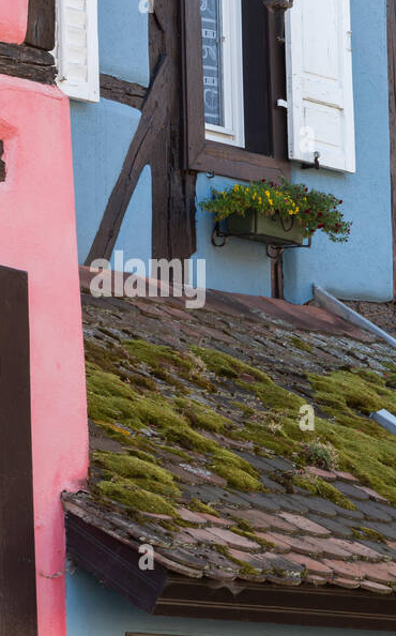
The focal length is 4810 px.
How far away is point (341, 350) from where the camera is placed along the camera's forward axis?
65.1ft

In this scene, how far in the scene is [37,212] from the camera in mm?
14606

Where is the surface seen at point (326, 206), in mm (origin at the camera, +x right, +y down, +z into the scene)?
(543, -471, 20258)

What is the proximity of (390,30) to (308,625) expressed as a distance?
6.64 meters

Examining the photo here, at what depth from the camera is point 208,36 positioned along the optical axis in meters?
20.6

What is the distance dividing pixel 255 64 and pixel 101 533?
23.2 ft

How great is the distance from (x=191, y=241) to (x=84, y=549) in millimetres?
5640

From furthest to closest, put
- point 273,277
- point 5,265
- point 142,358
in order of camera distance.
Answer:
1. point 273,277
2. point 142,358
3. point 5,265

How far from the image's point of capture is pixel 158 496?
14639 mm

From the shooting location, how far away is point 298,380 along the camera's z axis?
18379mm

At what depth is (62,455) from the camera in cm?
1443

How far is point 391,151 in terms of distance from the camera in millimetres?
21856

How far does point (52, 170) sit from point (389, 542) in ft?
7.01

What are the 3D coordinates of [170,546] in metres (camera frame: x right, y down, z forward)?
(-0.08, 0.66, 13.83)

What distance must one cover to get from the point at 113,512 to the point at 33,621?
505 millimetres

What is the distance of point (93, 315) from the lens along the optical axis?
1718 centimetres

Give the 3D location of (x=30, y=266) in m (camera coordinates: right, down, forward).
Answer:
(-0.50, -0.16, 14.48)

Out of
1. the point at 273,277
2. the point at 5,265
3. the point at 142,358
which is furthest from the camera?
the point at 273,277

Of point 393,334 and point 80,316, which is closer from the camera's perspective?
point 80,316

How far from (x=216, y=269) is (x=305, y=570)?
5.23 metres

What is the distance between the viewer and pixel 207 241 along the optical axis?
1972 centimetres

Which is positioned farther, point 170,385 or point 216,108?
point 216,108
